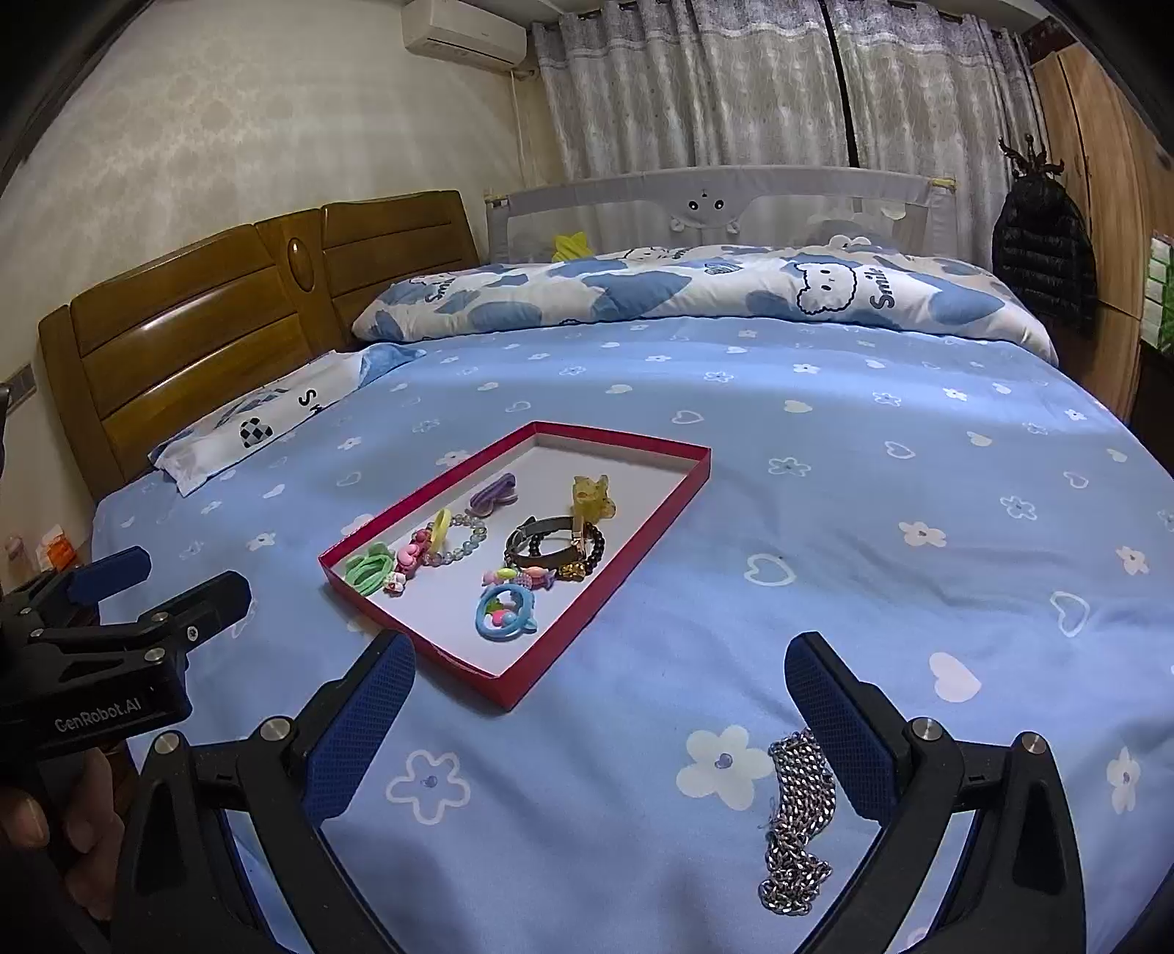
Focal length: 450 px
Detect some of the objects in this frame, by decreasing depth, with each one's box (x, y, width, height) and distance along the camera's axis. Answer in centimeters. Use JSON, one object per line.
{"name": "folded white blue quilt", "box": [353, 236, 702, 127], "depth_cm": 82.7}
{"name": "white blue pillow", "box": [148, 343, 274, 153], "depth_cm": 67.6}
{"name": "red shallow box", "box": [318, 422, 392, 287], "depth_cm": 41.0}
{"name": "purple hair clip", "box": [466, 473, 51, 46], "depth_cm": 39.9}
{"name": "clear beaded bracelet", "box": [422, 514, 65, 53], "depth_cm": 36.4}
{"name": "yellow hair claw clip", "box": [572, 475, 44, 49], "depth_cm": 35.7}
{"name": "green hair tie", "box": [343, 543, 52, 54], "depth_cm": 32.7}
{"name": "black bracelet", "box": [504, 517, 101, 63], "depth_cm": 30.8}
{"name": "blue hair tie", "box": [475, 583, 62, 58], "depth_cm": 26.3}
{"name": "silver metal chain", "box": [759, 729, 77, 187], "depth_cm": 14.6}

